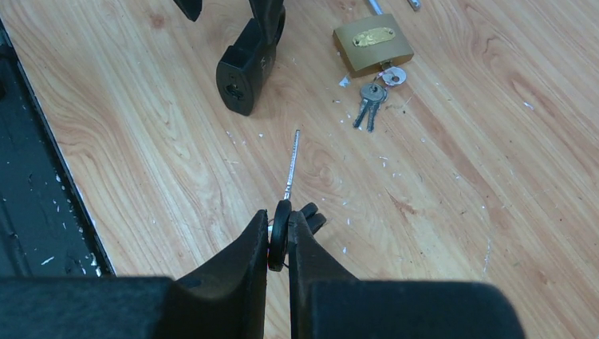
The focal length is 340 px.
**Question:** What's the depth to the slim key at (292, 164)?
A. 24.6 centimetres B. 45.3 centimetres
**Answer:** A

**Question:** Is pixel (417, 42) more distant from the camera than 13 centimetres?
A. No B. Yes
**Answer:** B

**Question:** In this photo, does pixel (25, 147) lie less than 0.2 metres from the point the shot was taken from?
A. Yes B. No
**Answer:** B

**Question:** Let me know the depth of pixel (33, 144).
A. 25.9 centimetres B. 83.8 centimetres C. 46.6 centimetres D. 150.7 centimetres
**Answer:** A

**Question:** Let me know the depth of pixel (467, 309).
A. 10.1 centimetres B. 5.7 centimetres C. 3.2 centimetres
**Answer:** C

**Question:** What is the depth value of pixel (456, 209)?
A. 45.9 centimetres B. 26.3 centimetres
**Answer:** B

